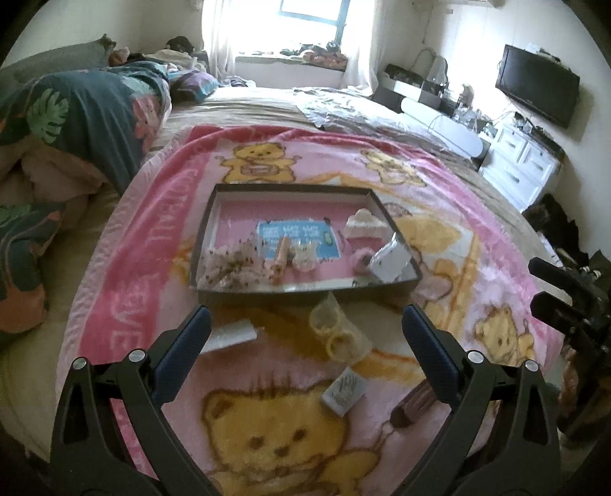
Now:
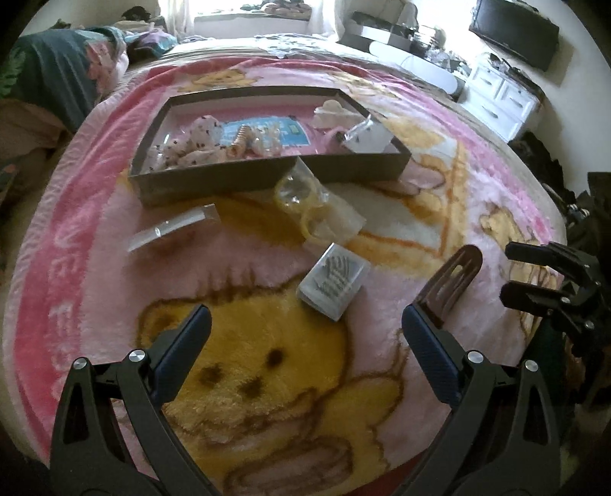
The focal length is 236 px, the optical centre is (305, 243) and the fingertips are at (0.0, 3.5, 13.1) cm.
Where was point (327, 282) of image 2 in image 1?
[339, 394]
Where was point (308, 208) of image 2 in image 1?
[333, 336]
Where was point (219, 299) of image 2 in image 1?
[265, 395]
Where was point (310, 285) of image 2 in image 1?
[328, 395]
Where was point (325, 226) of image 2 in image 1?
[344, 349]
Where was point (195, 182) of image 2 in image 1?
[245, 299]
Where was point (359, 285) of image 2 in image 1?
[361, 394]
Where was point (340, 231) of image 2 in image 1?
[353, 354]
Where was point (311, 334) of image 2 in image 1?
[324, 421]
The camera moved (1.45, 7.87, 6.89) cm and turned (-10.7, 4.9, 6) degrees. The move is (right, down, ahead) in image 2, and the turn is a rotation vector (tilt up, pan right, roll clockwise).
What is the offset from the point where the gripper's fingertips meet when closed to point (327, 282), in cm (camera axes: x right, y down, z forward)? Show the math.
Same point in image 1: (339, 394)
Lens distortion: too large to triangulate
Depth ≈ 14.9 cm
Right of the camera = (x - centre x) · depth / focal length = (327 - 305) · 14.9 / 236 = 1.4 cm
Down from the camera = (y - centre y) · depth / focal length = (282 - 243) · 14.9 / 236 = 2.5 cm
Offset = (right, down, depth) - fingertips = (1.4, 2.5, 14.9) - (0.0, 3.5, 13.1) = (1.4, -1.0, 1.8) cm
Between the fingers? no
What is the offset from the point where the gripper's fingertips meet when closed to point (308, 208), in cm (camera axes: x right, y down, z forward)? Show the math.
Same point in image 1: (333, 336)
Lens distortion: too large to triangulate
Depth ≈ 18.6 cm
Right of the camera = (x - centre x) · depth / focal length = (308 - 305) · 18.6 / 236 = 0.2 cm
Down from the camera = (y - centre y) · depth / focal length = (208 - 243) · 18.6 / 236 = -2.8 cm
Offset = (right, down, depth) - fingertips = (0.2, -2.8, 18.6) - (0.0, 3.5, 13.1) = (0.2, -6.3, 5.5) cm
Between the fingers? no
